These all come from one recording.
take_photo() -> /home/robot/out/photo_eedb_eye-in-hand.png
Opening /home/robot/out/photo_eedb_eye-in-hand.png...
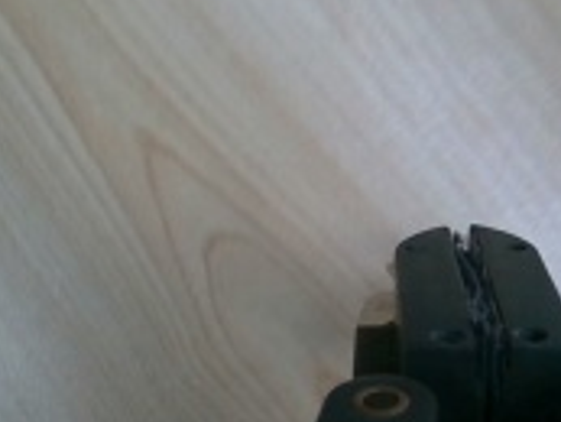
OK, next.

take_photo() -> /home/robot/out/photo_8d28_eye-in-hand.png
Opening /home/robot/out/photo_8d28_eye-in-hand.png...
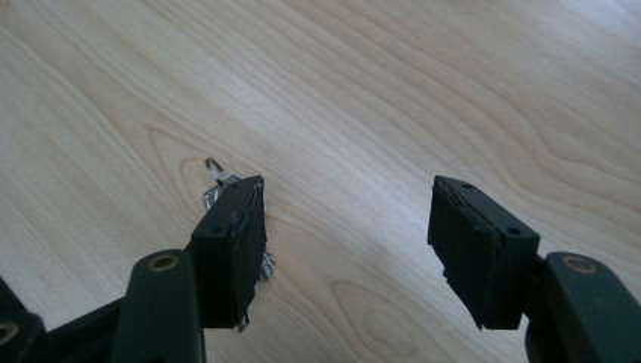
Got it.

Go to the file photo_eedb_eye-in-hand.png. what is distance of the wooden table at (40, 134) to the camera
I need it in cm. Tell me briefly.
Depth: 19 centimeters.

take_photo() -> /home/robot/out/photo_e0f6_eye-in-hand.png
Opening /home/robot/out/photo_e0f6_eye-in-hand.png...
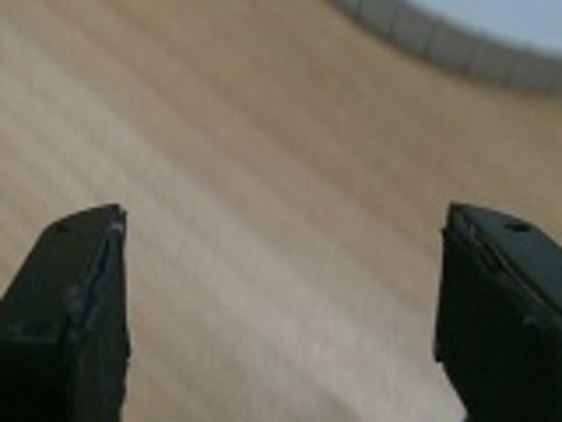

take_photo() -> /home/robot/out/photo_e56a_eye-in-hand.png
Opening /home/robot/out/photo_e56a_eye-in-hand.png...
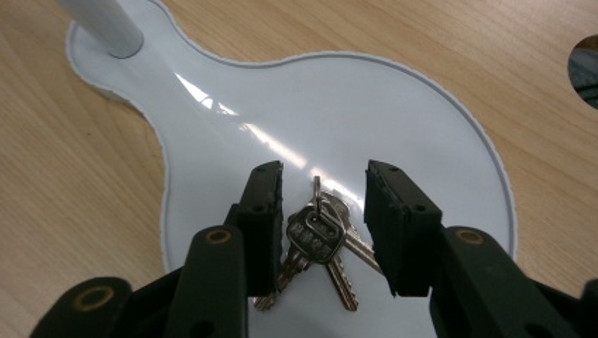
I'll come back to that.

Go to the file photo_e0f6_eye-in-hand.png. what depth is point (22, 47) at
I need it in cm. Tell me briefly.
19 centimeters, roughly.

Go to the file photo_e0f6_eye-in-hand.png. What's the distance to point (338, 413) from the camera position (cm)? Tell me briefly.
16 centimeters.

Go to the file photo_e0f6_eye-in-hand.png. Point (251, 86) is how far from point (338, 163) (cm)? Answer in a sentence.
It's about 3 centimeters.

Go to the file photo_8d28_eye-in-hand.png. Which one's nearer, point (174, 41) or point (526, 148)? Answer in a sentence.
Point (526, 148) is closer.

